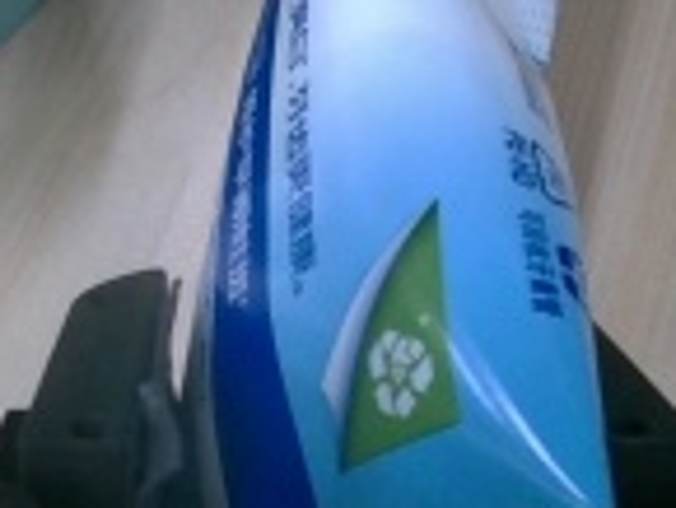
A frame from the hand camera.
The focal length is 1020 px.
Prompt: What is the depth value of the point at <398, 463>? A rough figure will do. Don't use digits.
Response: Seven centimetres.

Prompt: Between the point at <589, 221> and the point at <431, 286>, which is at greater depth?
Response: The point at <589, 221>.

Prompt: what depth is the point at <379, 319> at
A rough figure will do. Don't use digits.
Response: Eight centimetres.

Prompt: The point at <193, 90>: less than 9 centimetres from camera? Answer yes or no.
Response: No.

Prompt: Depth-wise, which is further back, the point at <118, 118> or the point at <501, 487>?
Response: The point at <118, 118>.

